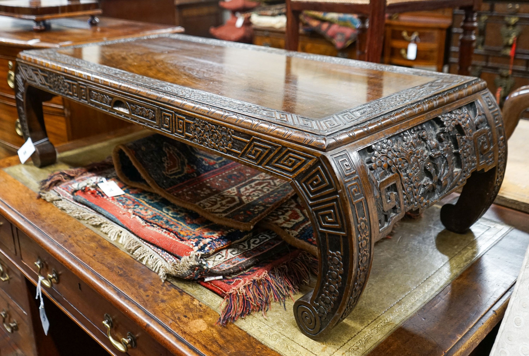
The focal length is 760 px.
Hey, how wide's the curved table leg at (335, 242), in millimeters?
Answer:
approx. 86 millimeters
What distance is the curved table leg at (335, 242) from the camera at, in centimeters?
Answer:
approx. 122.0 centimeters
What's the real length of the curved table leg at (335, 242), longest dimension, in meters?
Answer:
approx. 0.290 meters
